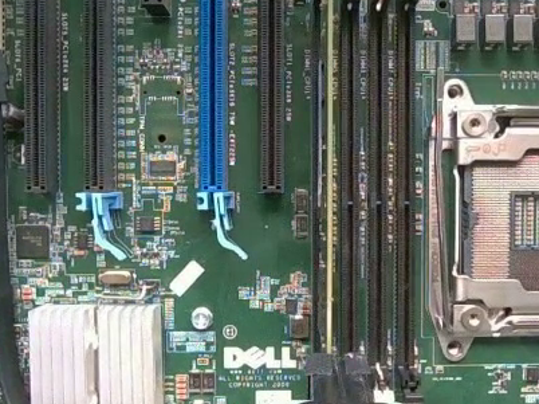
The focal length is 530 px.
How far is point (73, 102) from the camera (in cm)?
19.0
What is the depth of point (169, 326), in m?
0.192
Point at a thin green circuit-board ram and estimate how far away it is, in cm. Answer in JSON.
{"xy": [330, 142], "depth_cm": 18.8}
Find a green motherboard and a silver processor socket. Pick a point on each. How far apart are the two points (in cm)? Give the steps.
Green motherboard: at (208, 278), depth ~ 19.3 cm
Silver processor socket: at (531, 219), depth ~ 19.2 cm
Offset in the image plane ~ 12.0 cm
Depth offset = 19.3 - 19.2 = 0.1 cm
Distance = sqrt(offset in the image plane**2 + depth offset**2) = sqrt(12.0**2 + 0.1**2) = 12.0 cm
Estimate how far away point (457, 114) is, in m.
0.188
